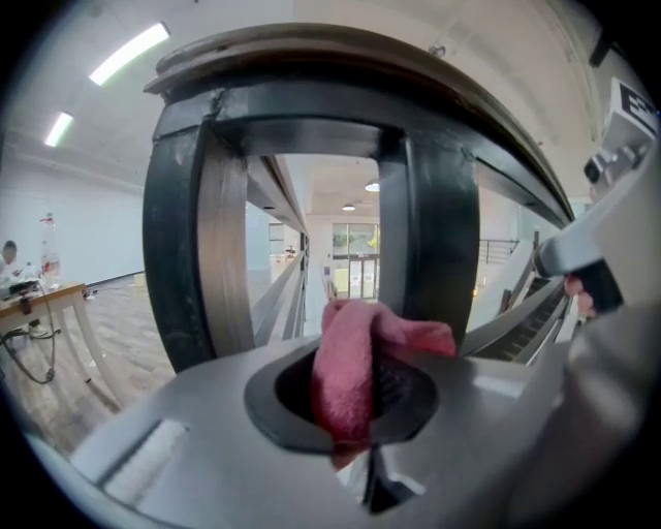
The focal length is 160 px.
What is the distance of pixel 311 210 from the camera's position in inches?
288.25

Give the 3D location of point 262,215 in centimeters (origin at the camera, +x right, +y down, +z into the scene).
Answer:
(-205.7, -125.7, 427.8)

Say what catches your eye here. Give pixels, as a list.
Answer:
- red-pink cloth (356,366)

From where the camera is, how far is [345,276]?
327.14 inches

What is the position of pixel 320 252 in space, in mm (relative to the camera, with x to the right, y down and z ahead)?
(-598, -269, 7783)

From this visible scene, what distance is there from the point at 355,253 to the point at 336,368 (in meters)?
8.30

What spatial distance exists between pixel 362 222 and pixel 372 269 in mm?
2680

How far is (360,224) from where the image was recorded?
8080mm

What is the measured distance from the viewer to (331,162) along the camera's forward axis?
4641 millimetres

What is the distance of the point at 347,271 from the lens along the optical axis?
8295mm

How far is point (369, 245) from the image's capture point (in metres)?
8.35

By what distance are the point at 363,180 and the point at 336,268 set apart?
14.614 feet

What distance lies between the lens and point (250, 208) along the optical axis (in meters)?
4.19

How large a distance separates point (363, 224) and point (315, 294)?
21.353 feet

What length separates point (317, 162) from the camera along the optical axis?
15.071ft
